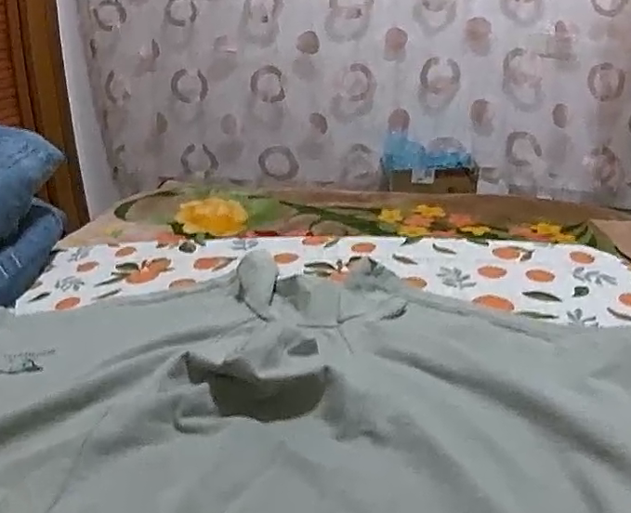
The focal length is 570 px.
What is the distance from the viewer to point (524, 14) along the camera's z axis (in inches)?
71.73

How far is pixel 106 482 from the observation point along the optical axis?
0.773 ft

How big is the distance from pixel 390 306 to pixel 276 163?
1.856 m

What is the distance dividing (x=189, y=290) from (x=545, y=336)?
0.823 ft

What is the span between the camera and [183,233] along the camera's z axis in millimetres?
1345

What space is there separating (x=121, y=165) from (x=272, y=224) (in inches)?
46.66

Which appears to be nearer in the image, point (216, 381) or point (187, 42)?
point (216, 381)

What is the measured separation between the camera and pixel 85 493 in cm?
23.0

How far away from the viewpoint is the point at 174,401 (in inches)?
11.19

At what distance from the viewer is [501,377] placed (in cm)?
27.9

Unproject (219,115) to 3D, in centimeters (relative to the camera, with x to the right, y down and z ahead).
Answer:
(-35.7, -54.0, 213.5)

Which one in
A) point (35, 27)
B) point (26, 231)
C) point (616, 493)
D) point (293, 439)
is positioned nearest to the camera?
point (616, 493)

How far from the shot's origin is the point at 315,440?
0.249 m

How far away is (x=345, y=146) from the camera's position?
2.112 meters

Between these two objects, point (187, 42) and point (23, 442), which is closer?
point (23, 442)

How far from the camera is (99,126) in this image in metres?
2.256

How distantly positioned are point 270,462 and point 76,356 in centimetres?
17.1

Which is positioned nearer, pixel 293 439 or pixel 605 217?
pixel 293 439

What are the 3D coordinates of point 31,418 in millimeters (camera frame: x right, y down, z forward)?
(-153, 79, 274)

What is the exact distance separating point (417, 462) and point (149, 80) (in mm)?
2160

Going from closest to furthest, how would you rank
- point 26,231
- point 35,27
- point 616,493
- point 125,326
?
point 616,493
point 125,326
point 26,231
point 35,27

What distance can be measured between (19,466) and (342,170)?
1.964 metres

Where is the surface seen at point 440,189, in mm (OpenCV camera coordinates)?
(401, -227, 1853)
